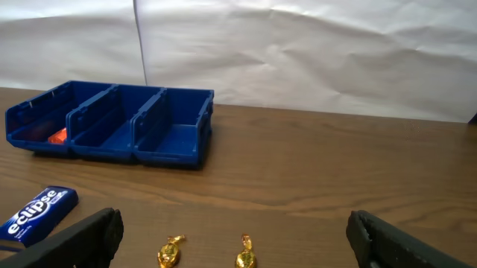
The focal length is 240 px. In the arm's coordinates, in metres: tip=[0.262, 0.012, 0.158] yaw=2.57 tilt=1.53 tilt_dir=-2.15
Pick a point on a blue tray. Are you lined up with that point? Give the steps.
Blue tray: pixel (169, 126)
Going straight down, the gripper lands: below the image
Offset right in the image ≈ -0.134 m
Offset up in the image ≈ 0.355 m
Image right, in the arm's axes = (cos(yaw), sin(yaw)) = (cos(2.57), sin(2.57)) = (-0.841, 0.541)
Image up, in the arm's axes = (-sin(yaw), cos(yaw)) = (-0.541, -0.841)
Move = offset right × image right + offset up × image up = -0.134 × (-0.841, 0.541) + 0.355 × (-0.541, -0.841) = (-0.079, -0.371) m
Goal = tip + move = (0.262, 0.012) + (-0.079, -0.371) = (0.183, -0.359) m
Length of the move = √((-0.079)² + (-0.371)²) = 0.379 m
Lined up (within 0.02 m)? 0.379 ≥ 0.02, so no
